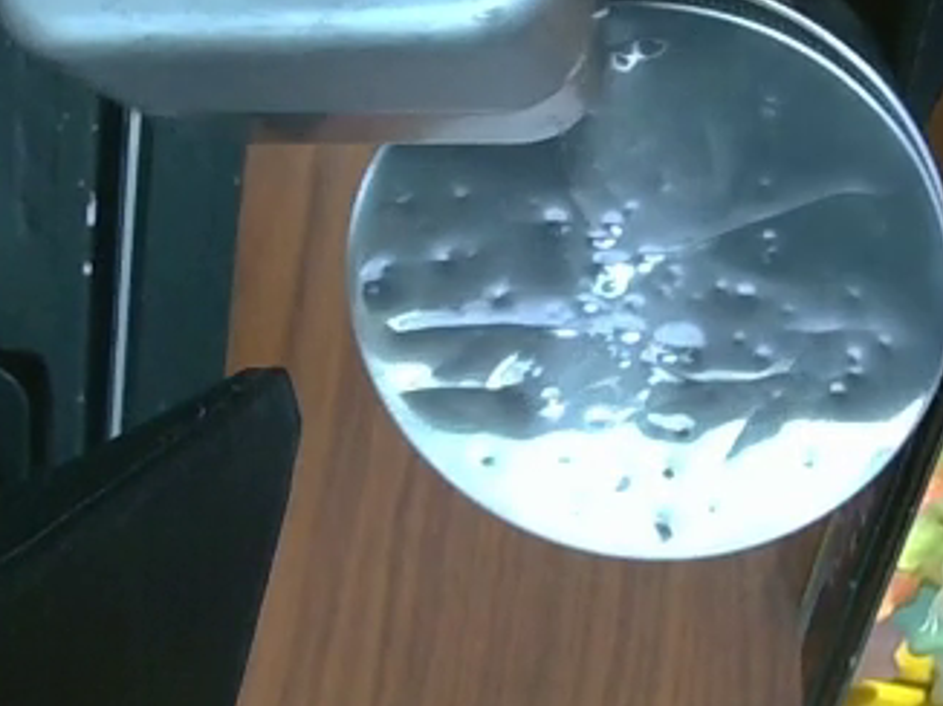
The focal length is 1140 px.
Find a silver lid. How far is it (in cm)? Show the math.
Position in the image: (658, 325)
Edge pixels: (428, 459), (904, 116)
Apparent size = √((904 - 428)² + (459 - 116)²) = 587 px
Physical size ≈ 8.5 cm
Distance from the camera = focal length × physical size / apparent size = 1140 × 8.5 / 587 = 16.5 cm
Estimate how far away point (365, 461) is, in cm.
29.8
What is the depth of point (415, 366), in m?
0.164
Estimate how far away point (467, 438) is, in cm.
16.8
